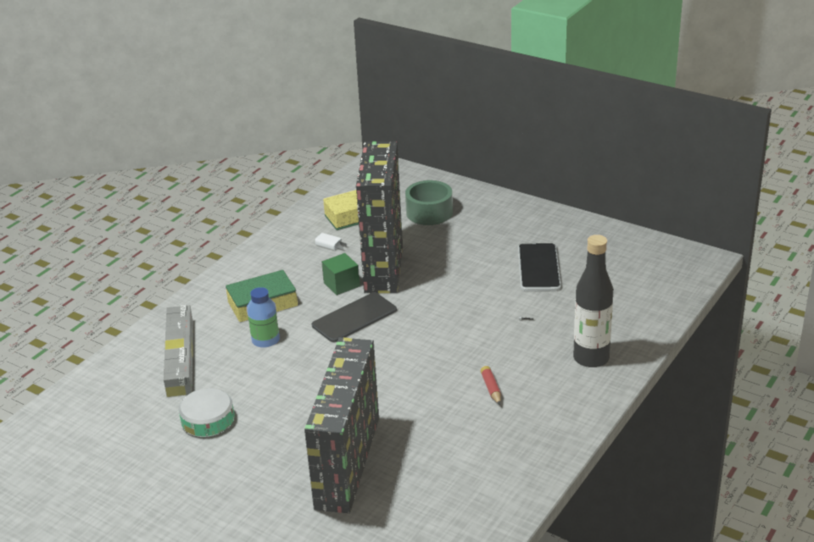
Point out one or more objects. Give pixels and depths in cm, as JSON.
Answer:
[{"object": "block", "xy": [341, 273], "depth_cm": 224.8}, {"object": "box", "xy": [178, 351], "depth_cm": 208.7}]

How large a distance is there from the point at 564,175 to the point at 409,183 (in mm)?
331

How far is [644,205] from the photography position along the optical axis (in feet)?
7.830

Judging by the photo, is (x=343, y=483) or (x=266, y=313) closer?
(x=343, y=483)

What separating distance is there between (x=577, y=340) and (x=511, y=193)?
0.557m

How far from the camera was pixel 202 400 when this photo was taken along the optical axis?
6.507 ft

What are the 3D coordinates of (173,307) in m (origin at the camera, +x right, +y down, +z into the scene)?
(-0.408, 0.064, 2.193)

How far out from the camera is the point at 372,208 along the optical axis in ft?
7.106

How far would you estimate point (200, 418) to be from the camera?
194.8 centimetres

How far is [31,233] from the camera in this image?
425.1 centimetres

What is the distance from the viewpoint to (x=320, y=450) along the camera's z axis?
175.2 cm

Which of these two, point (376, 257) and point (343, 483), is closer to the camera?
point (343, 483)

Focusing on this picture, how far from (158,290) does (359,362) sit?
220.1cm

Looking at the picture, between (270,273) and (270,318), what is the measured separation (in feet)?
0.547

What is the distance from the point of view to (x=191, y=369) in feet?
6.833

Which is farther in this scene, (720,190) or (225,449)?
(720,190)

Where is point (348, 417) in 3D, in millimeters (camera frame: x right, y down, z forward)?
(-81, 205, 1760)

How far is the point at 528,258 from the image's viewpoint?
232.5 centimetres
